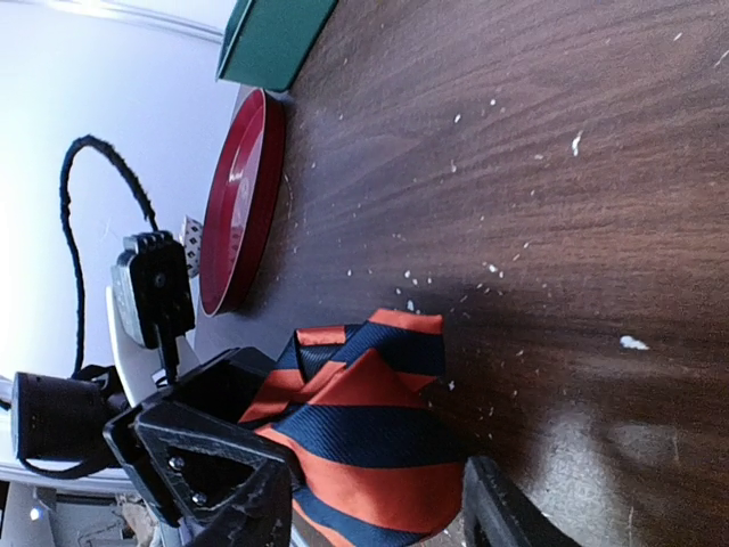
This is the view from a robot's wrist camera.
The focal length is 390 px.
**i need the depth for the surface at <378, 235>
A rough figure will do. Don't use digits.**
Twenty-one centimetres.

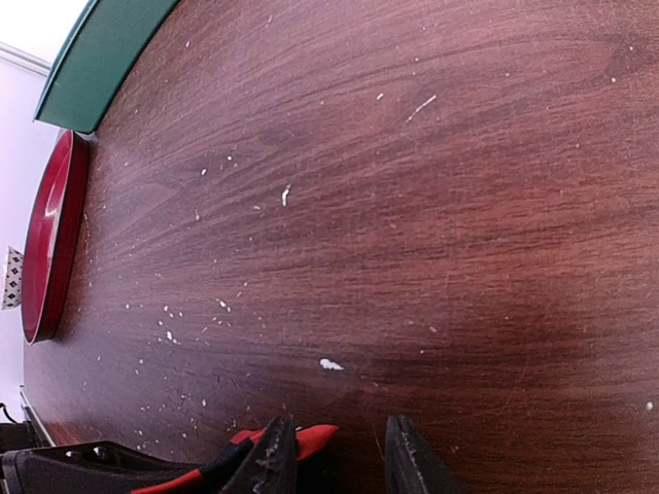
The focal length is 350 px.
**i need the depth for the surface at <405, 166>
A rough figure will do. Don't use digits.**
Eleven centimetres.

